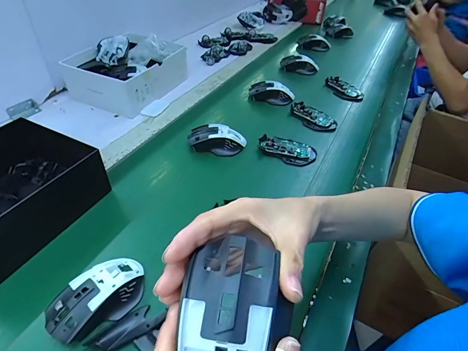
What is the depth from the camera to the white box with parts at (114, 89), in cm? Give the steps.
Edge pixels: (65, 84), (187, 76)
Actual size across the view ≈ 30.2 cm
Apparent size = sqrt((187 - 65)^2 + (84 - 76)^2) = 122 px
Focal length ≈ 300 px
Depth = focal length * actual size / apparent size = 300 * 30.2 / 122 = 74.3 cm
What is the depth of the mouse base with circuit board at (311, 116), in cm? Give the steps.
Edge pixels: (290, 107), (335, 130)
Actual size across the view ≈ 11.4 cm
Apparent size = sqrt((335 - 290)^2 + (130 - 107)^2) = 51 px
Depth = focal length * actual size / apparent size = 300 * 11.4 / 51 = 67.1 cm
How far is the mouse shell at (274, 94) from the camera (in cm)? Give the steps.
Edge pixels: (250, 87), (294, 98)
Actual size across the view ≈ 11.1 cm
Apparent size = sqrt((294 - 250)^2 + (98 - 87)^2) = 45 px
Depth = focal length * actual size / apparent size = 300 * 11.1 / 45 = 74.0 cm
